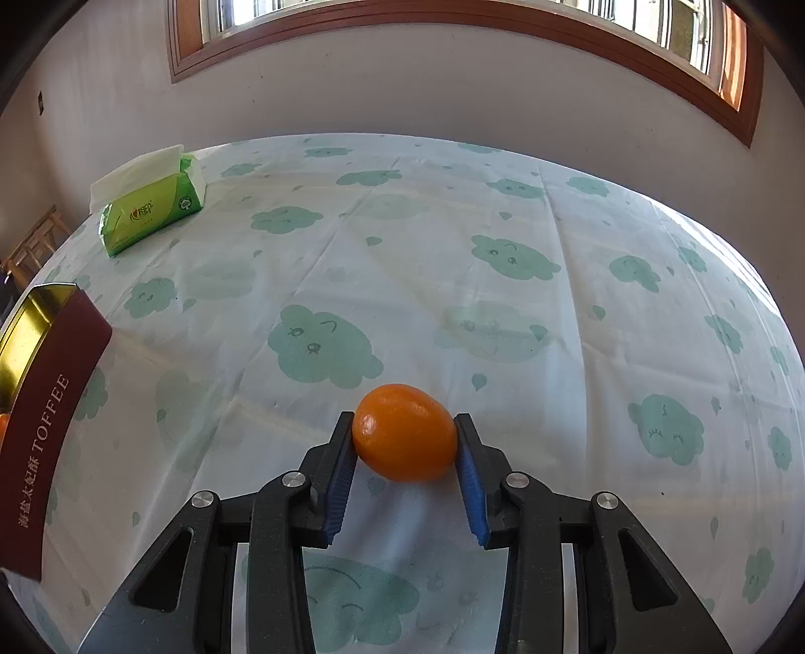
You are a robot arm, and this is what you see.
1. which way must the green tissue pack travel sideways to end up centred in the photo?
right
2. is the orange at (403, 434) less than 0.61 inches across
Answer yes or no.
No
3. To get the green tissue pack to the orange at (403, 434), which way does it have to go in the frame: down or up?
down
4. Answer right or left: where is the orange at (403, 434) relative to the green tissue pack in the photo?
right
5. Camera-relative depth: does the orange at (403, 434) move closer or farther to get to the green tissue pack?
farther
